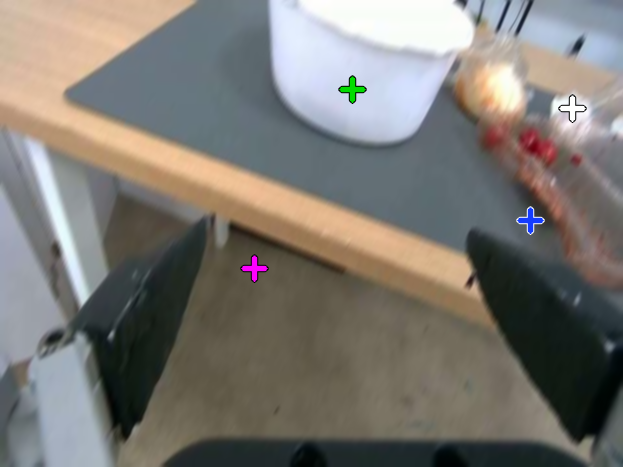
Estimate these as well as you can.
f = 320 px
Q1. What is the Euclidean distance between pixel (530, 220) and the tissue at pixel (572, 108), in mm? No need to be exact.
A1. 185

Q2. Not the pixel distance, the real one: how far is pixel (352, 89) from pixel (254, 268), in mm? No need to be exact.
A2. 977

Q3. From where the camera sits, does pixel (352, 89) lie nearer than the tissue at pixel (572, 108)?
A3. yes

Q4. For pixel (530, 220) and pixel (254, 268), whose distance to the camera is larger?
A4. pixel (254, 268)

